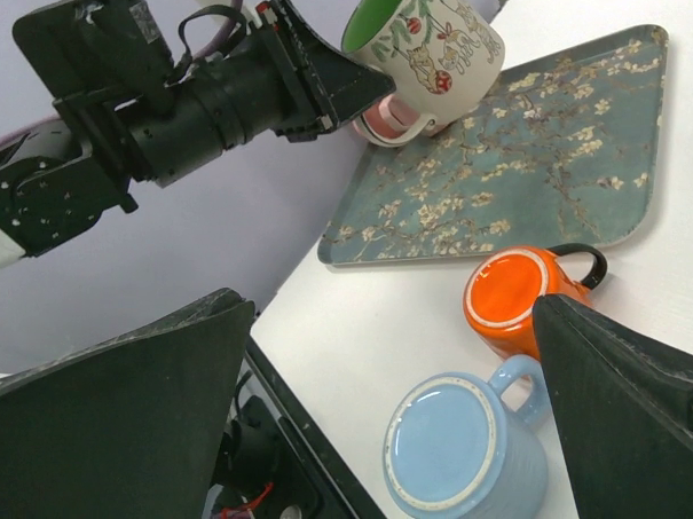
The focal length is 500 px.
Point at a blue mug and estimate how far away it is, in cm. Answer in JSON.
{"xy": [464, 458], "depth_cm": 32.5}
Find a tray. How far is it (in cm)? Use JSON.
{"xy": [532, 175], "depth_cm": 55.1}
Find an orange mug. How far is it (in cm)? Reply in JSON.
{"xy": [518, 275], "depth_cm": 38.3}
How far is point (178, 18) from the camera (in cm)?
62.5
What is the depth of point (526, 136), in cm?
59.4
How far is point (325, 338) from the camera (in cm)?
61.6
